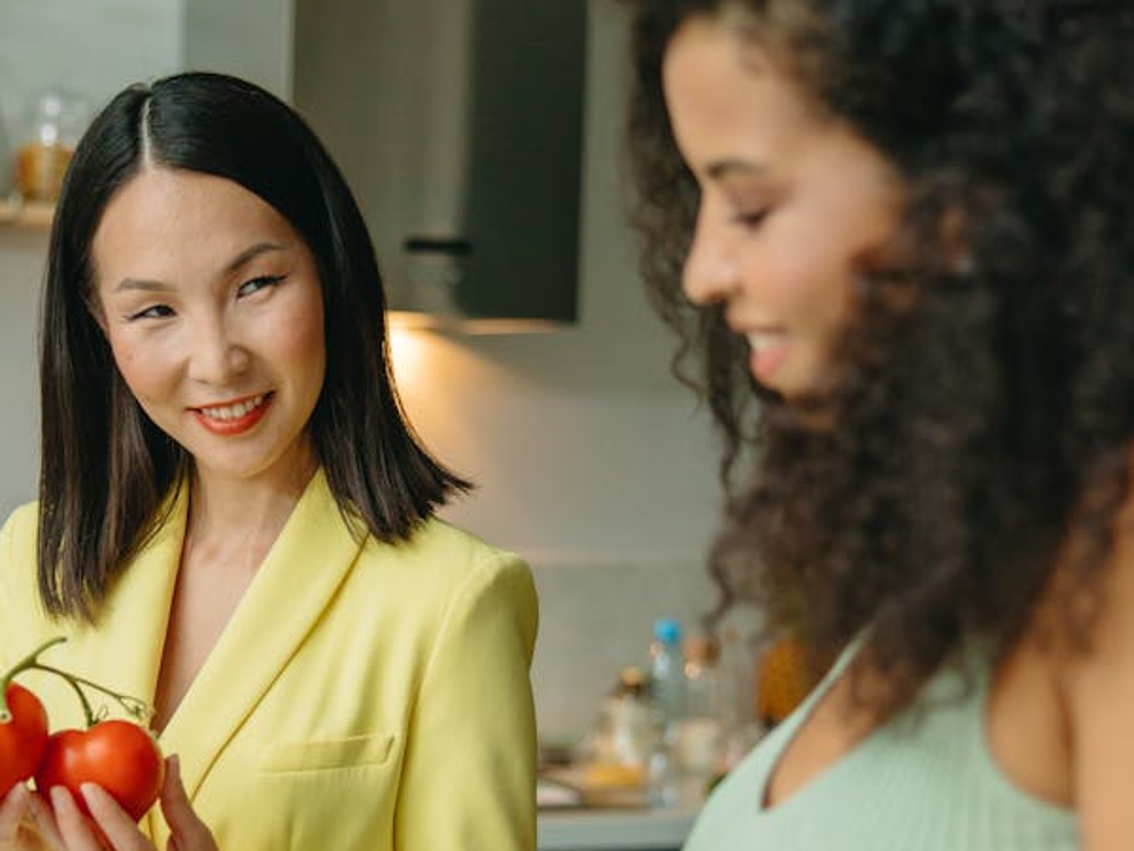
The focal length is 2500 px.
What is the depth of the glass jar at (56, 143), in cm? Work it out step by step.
Opposite edges: (67, 95), (24, 204)
Physical size ≈ 16.2 cm
Apparent size = sqrt((67 - 24)^2 + (204 - 95)^2) = 117 px
Distance = focal length * physical size / apparent size = 2500 * 16.2 / 117 = 346.2 cm
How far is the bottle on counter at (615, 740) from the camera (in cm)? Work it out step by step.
Opposite edges: (640, 670), (594, 796)
Physical size ≈ 20.4 cm
Apparent size = sqrt((640 - 594)^2 + (796 - 670)^2) = 134 px
Distance = focal length * physical size / apparent size = 2500 * 20.4 / 134 = 380.6 cm
